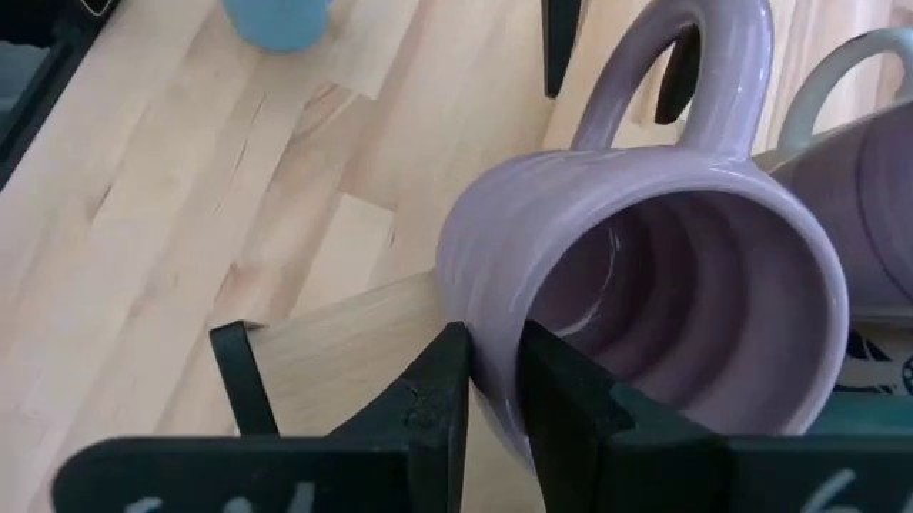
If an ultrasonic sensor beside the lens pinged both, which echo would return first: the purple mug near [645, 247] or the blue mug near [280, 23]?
the purple mug

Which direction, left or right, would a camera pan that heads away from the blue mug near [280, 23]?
right

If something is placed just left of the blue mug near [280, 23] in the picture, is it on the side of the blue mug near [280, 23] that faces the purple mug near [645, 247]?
no

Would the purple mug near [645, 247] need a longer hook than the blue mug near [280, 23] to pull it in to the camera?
no

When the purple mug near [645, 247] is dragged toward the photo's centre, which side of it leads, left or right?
left

